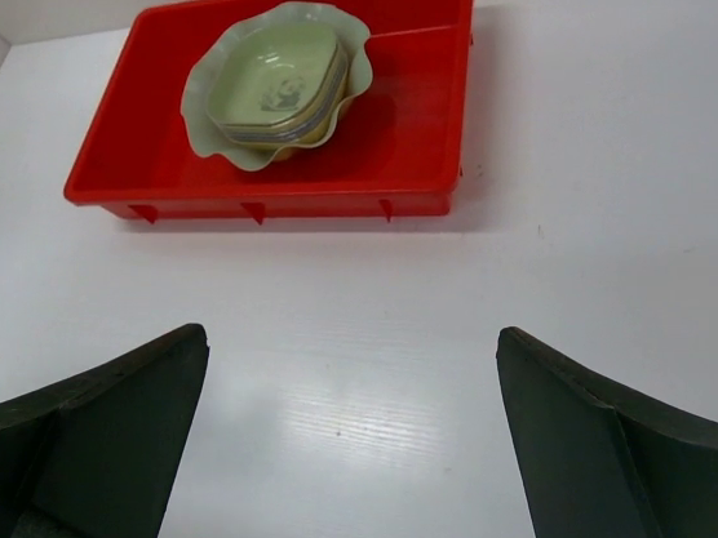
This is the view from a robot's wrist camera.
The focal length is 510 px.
Along the camera's viewing axis, the spot at pixel (171, 320) is 54.4 cm out.
Comparing how far the spot at pixel (652, 484) and the spot at pixel (66, 281) are from the camera, the nearer is the spot at pixel (652, 484).
The camera is separated from the spot at pixel (416, 280) by 48.1 cm.
Of the two, the spot at pixel (230, 39) and the spot at pixel (624, 476), the one nearest the camera is the spot at pixel (624, 476).
The range from the camera to the spot at pixel (39, 22) is 81.3 cm.
